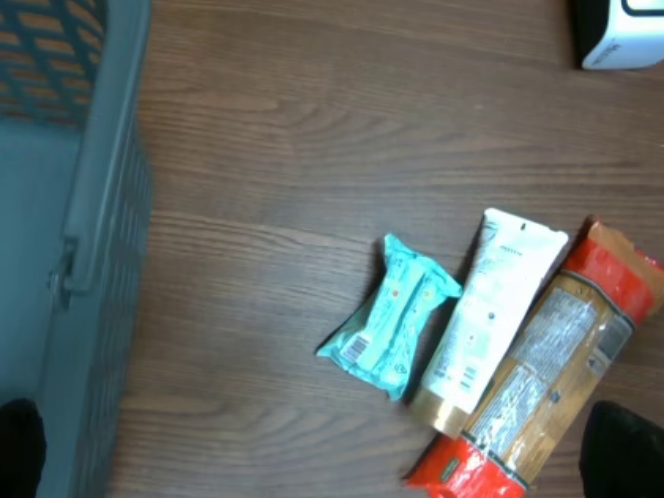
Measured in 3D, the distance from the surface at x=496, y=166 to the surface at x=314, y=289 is 0.218 metres.
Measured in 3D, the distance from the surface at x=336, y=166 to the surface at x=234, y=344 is 0.191 metres.
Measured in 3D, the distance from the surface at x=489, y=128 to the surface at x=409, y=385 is 0.263 metres.
